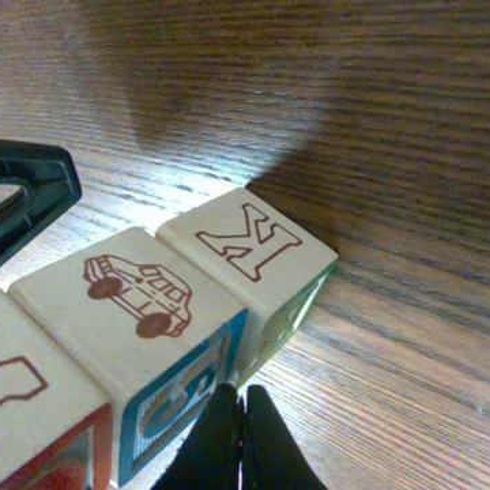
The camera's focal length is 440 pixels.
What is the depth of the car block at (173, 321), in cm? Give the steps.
Real size: about 2.9 cm
Edge pixels: (89, 371), (226, 290)
Apparent size = sqrt((226 - 89)^2 + (371 - 290)^2) = 159 px
Depth = focal length * real size / apparent size = 440 * 2.9 / 159 = 8.0 cm
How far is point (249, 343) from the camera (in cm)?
9.0
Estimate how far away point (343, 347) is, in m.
0.11
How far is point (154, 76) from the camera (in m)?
0.12
